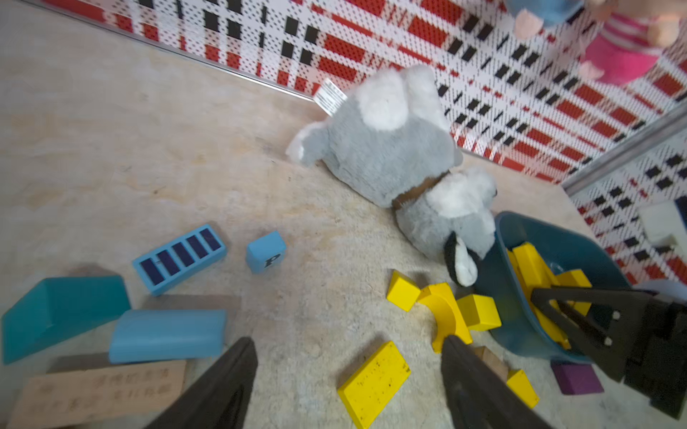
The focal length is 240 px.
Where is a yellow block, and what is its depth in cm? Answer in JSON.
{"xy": [370, 388], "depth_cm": 19.5}
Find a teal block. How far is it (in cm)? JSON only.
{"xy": [68, 306], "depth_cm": 14.6}
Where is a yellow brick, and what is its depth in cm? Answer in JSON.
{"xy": [404, 292], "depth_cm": 25.7}
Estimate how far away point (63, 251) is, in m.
0.177
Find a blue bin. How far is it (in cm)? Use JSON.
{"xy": [566, 249], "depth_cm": 38.2}
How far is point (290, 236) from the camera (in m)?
0.255
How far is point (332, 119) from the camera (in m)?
0.260
